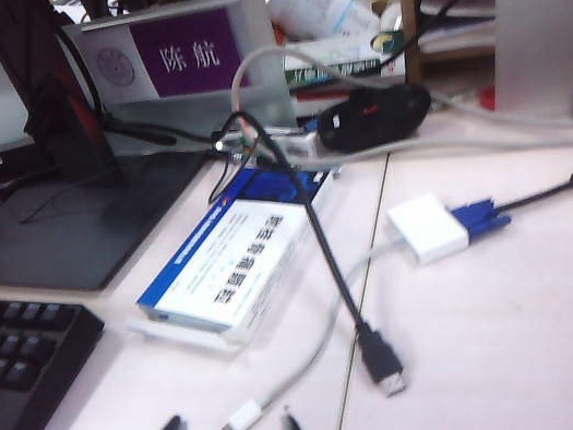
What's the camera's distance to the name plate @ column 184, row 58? Approximately 523 mm.
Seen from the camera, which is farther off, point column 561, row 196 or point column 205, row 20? My answer is point column 205, row 20.
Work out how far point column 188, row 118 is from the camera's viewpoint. Close to 576 mm.
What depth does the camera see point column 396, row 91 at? Around 506 mm.
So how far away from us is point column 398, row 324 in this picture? That's 336 mm.
